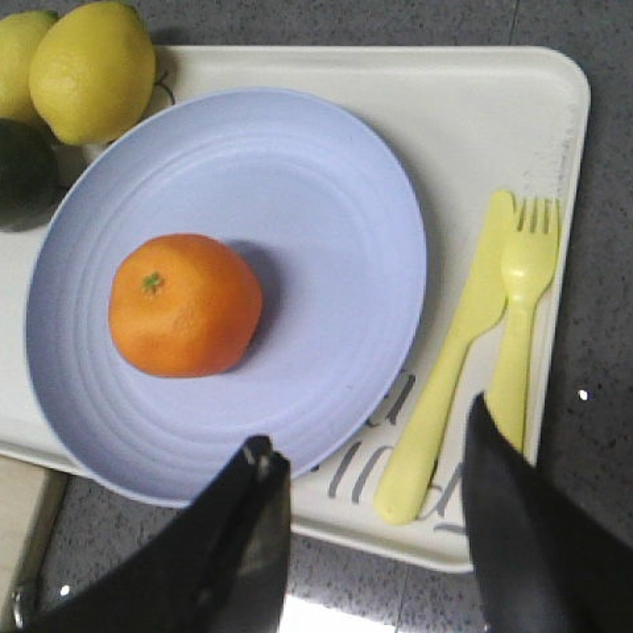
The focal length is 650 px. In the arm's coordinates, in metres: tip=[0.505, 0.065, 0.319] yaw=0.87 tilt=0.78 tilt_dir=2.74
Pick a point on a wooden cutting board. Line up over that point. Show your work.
Wooden cutting board: at (0, 500)
Spot straight below the gripper: (500, 527)
Offset right in the image ~ -0.253 m
Offset up in the image ~ 0.021 m
Image right, in the arm's axes = (cos(yaw), sin(yaw)) = (cos(0.87), sin(0.87)) = (0.645, 0.764)
Image up, in the arm's axes = (-sin(yaw), cos(yaw)) = (-0.764, 0.645)
Move = offset right * image right + offset up * image up = -0.253 * (0.645, 0.764) + 0.021 * (-0.764, 0.645) = (-0.179, -0.180) m
Target = tip + move = (0.505, 0.065) + (-0.179, -0.180) = (0.326, -0.115) m
Distance to move = sqrt((-0.179)**2 + (-0.180)**2) = 0.254 m
Lined up already (within 0.02 m)? 0.254 >= 0.02, so no
